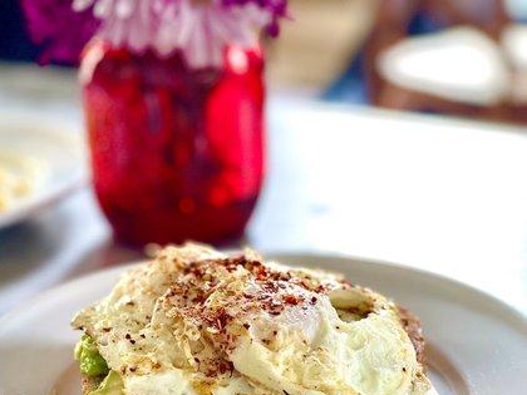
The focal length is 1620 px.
How wide should I open the fingers to get around the red glass jar at x=173, y=143?
A) 6.2 cm
B) 9.0 cm
C) 4.3 cm
B
What's the distance from my viewpoint to the red glass jar at x=173, y=143?
A) 148.0 cm
B) 78.4 cm
B
